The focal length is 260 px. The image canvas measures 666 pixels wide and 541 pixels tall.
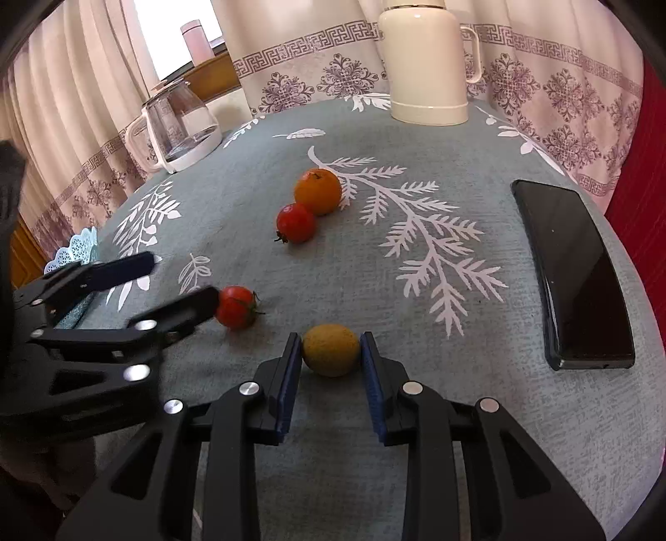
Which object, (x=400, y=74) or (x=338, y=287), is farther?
(x=400, y=74)

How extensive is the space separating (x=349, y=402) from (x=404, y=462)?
39 millimetres

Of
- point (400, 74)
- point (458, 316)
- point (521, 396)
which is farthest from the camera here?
point (400, 74)

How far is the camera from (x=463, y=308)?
0.125 m

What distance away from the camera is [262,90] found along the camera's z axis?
47.6 centimetres

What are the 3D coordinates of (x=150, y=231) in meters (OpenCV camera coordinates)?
(-0.254, -0.061, 0.293)

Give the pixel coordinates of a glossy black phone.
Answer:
(577,275)

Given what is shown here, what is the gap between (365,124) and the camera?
32.6 centimetres

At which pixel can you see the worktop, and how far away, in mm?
(333, 258), 171 mm

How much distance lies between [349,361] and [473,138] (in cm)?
29.5

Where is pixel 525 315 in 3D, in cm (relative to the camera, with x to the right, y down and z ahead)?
(10.9, 2.3, 11.1)

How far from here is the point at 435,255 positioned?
0.152 metres

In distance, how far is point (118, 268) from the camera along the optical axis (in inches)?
5.21

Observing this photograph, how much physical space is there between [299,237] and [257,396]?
128 millimetres

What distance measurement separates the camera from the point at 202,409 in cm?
6.8

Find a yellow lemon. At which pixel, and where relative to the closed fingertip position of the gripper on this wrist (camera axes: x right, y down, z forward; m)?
(331, 350), offset (-0.001, -0.003, -0.018)

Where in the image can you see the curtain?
(562,83)

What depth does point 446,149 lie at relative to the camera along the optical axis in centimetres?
23.7

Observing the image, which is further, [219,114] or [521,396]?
[219,114]

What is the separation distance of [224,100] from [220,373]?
2.369 ft

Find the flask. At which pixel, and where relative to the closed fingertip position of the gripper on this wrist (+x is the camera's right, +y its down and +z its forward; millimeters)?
(425, 63), offset (121, -310, 101)

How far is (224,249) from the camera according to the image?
0.693ft
